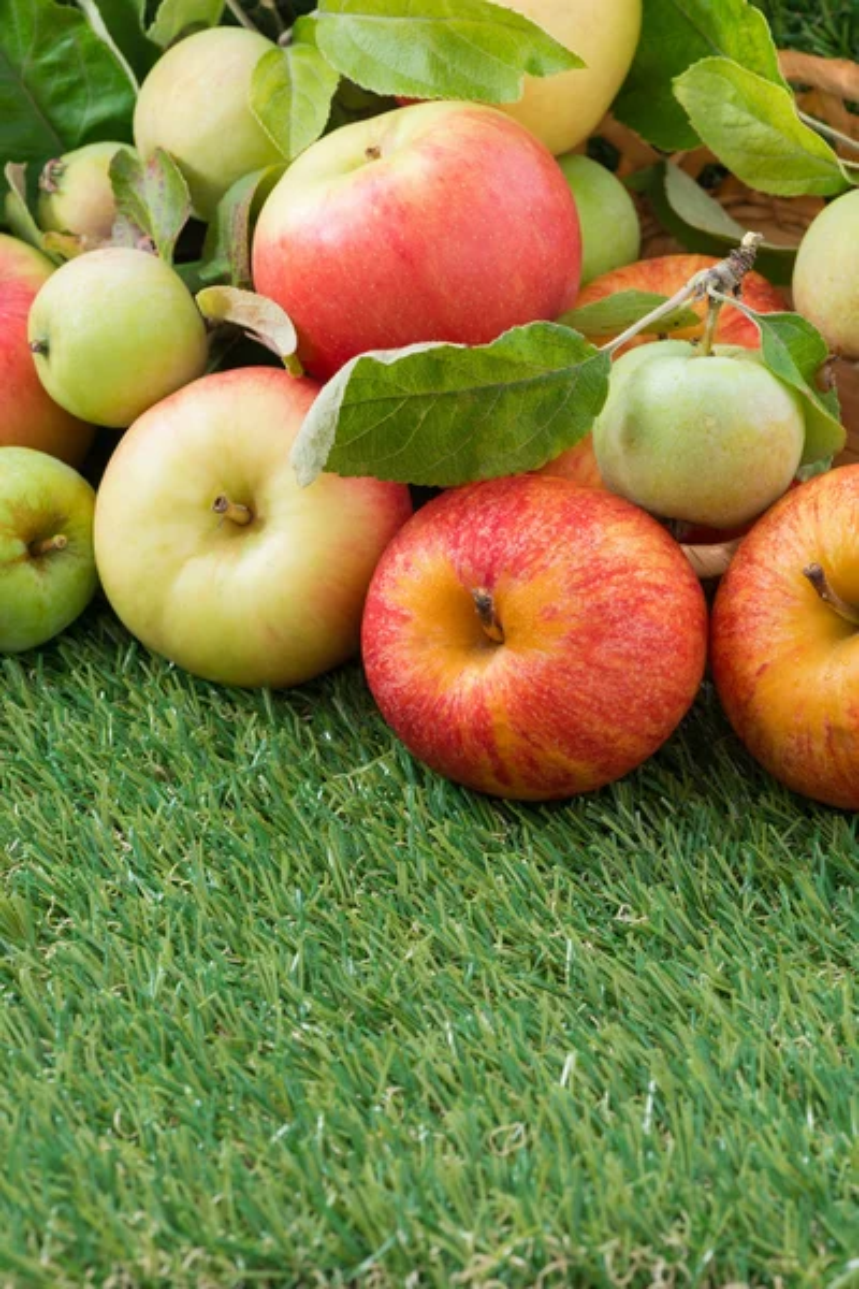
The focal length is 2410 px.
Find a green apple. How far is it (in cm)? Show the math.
Pixel: (699, 432)
Edge pixels: (600, 413), (802, 454)
Apparent span = sqrt((802 - 600)^2 + (454 - 413)^2) = 206 px
True span ≈ 4.4 cm
Depth = focal length * true span / apparent span = 2410 * 4.4 / 206 = 51.5 cm
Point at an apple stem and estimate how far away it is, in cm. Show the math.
Pixel: (699, 288)
Edge pixels: (602, 351), (763, 239)
Apparent span = sqrt((763 - 602)^2 + (351 - 239)^2) = 196 px
True span ≈ 4.3 cm
Depth = focal length * true span / apparent span = 2410 * 4.3 / 196 = 52.9 cm
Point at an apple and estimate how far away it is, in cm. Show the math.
Pixel: (533, 634)
Edge pixels: (366, 626), (705, 647)
Apparent span = sqrt((705 - 366)^2 + (647 - 626)^2) = 340 px
True span ≈ 7.3 cm
Depth = focal length * true span / apparent span = 2410 * 7.3 / 340 = 51.7 cm
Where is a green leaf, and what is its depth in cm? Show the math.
Pixel: (456, 409)
Edge pixels: (295, 443), (606, 379)
Apparent span = sqrt((606 - 295)^2 + (443 - 379)^2) = 318 px
True span ≈ 6.9 cm
Depth = focal length * true span / apparent span = 2410 * 6.9 / 318 = 52.3 cm
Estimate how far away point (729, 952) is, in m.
0.487
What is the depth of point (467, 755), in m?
0.519
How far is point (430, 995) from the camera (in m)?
0.478
